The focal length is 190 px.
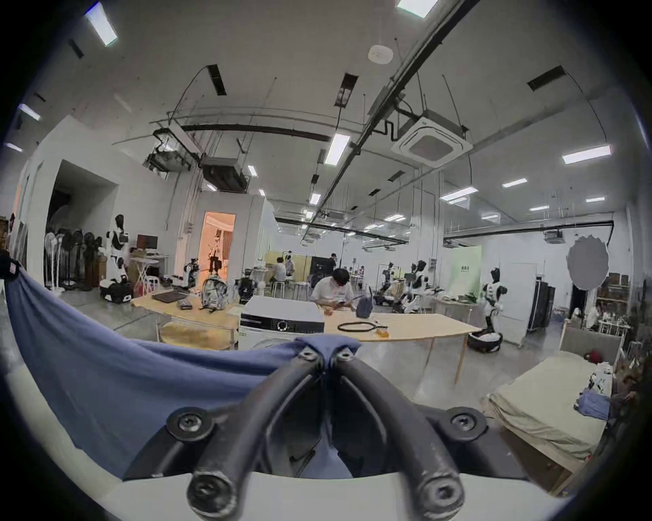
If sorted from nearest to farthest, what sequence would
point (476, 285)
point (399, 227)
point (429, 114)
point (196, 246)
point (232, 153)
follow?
point (429, 114)
point (476, 285)
point (196, 246)
point (232, 153)
point (399, 227)

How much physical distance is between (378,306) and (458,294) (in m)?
2.892

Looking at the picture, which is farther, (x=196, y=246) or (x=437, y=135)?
(x=196, y=246)

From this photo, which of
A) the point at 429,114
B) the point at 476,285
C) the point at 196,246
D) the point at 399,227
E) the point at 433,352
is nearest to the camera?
the point at 429,114

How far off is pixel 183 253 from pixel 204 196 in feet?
6.753

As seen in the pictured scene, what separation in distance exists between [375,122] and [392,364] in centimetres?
383.9

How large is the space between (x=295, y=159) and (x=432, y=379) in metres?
8.171

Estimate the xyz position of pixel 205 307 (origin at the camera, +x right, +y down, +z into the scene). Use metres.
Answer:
(-1.003, 0.393, 1.388)

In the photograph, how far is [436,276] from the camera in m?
6.093

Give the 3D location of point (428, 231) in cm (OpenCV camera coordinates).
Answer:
(363.3, -104.5, 621.6)

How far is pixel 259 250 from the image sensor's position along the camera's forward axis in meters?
6.579

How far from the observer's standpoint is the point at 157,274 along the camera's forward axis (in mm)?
3982

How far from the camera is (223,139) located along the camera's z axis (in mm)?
5515

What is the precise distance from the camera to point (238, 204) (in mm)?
5823

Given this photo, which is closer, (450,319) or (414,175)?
(450,319)

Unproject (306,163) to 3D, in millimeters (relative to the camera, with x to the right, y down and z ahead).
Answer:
(-822, -4092, 7512)

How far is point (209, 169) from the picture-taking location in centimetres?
432.1

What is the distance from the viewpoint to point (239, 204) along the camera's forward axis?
583.7 cm

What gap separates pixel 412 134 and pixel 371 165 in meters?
4.904

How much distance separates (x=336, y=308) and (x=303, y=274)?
565.7cm

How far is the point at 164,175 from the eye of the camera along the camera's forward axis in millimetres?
4421

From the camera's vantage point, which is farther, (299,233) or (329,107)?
(299,233)

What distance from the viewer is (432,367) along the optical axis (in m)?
2.260
